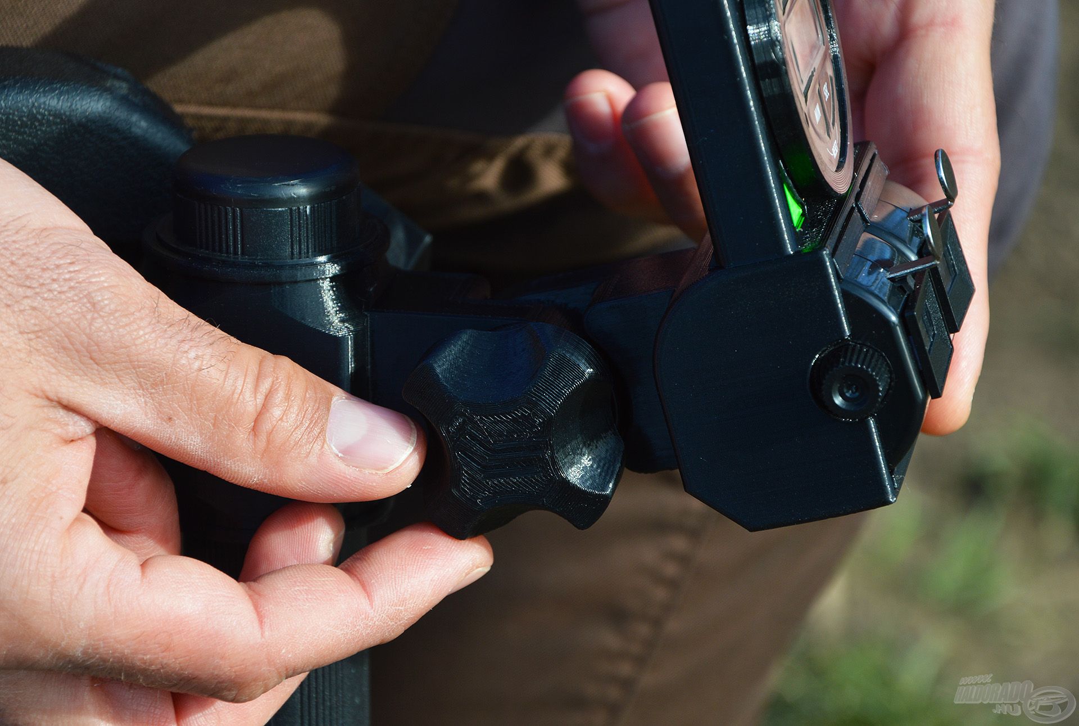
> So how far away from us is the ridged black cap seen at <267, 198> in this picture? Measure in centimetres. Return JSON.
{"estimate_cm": 29.3}
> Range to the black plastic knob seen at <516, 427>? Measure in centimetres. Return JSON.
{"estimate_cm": 28.9}
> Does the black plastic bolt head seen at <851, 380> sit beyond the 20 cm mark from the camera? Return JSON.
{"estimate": true}
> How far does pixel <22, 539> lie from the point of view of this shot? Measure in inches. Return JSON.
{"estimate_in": 11.0}
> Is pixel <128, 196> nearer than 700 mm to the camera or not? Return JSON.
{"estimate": true}
